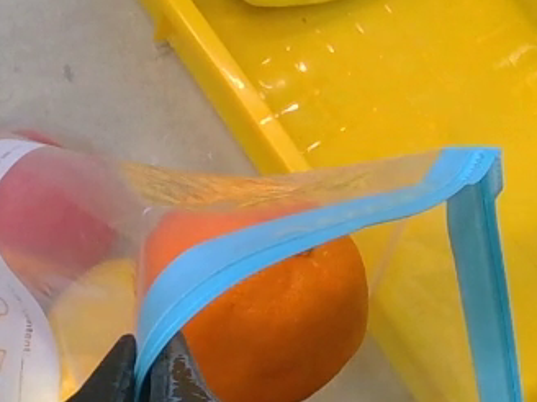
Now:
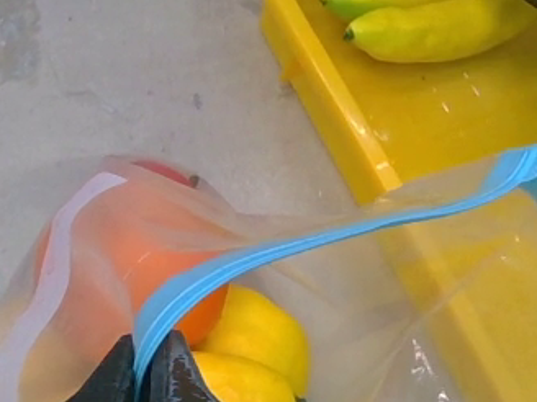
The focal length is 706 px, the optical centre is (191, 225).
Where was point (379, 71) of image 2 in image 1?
[255, 16]
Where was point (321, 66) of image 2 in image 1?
[191, 22]
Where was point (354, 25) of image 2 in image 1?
out of view
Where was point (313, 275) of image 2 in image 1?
hidden
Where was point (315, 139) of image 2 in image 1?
[199, 98]
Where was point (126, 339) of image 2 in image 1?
on the gripper
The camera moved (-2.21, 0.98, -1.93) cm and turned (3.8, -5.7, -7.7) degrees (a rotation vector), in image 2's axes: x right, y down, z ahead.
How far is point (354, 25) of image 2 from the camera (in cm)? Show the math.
Match in image 1: out of view, so can't triangulate
Depth by eye: about 39.7 cm
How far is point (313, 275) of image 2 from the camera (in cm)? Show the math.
Match in image 1: hidden, so can't triangulate
Depth by eye: about 39.6 cm
